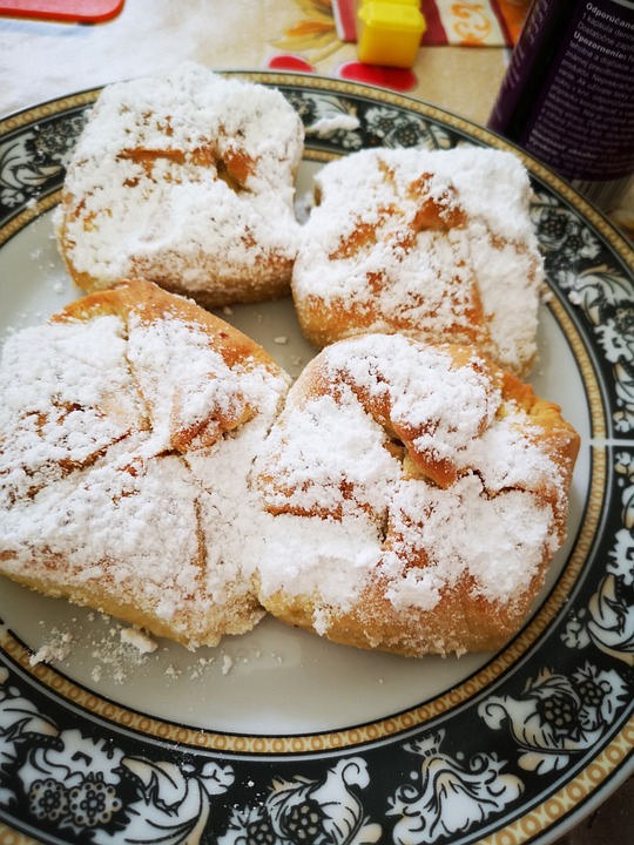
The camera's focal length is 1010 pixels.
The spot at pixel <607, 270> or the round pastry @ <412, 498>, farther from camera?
The spot at pixel <607, 270>.
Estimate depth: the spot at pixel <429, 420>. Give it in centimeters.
Roughly 25.4cm.
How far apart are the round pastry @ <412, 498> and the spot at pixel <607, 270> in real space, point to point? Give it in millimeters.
Roughly 125mm.
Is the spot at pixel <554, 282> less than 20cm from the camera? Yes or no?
No.
